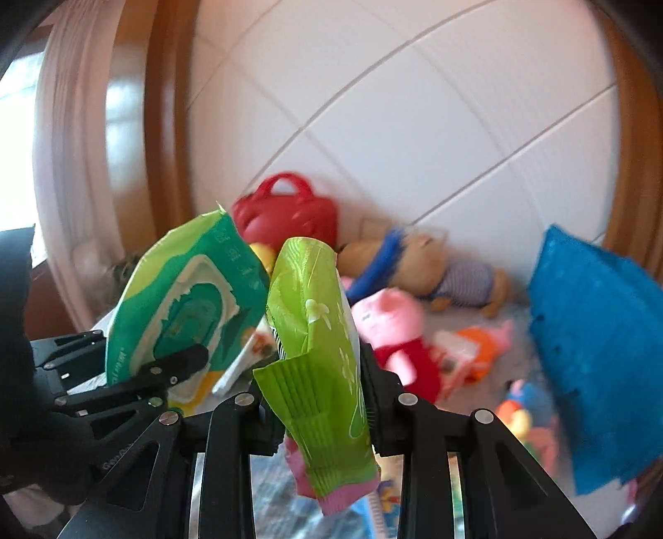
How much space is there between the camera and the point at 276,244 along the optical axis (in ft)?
2.118

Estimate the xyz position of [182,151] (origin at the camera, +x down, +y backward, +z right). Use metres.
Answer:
(-0.417, -0.714, -0.512)

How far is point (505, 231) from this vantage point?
0.637 m

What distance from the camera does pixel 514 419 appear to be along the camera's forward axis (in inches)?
9.16

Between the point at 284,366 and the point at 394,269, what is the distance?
0.471 metres

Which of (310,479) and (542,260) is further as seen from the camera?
(542,260)

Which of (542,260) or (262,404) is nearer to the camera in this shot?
(262,404)

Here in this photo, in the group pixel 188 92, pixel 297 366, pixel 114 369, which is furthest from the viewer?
pixel 188 92

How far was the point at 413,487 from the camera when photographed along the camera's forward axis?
39mm

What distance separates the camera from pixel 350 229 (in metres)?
0.770

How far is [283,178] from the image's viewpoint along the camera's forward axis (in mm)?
662

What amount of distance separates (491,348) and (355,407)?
1.538 feet

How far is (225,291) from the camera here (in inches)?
6.45

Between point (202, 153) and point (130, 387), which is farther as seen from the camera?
point (202, 153)

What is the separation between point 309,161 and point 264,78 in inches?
12.48

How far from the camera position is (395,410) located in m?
0.071

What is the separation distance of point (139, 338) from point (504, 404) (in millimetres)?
411

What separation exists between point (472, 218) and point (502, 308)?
0.921 ft

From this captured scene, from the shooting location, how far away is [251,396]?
0.074 meters

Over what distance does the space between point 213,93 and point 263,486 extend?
1.030 m

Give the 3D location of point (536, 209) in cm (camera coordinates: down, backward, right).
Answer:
(-19.1, -57.4, 61.7)

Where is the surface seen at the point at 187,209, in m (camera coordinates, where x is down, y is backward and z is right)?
(-0.225, -0.807, -0.520)

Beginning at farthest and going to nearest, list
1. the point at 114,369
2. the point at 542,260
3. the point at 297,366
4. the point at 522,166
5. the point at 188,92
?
the point at 188,92
the point at 522,166
the point at 542,260
the point at 114,369
the point at 297,366
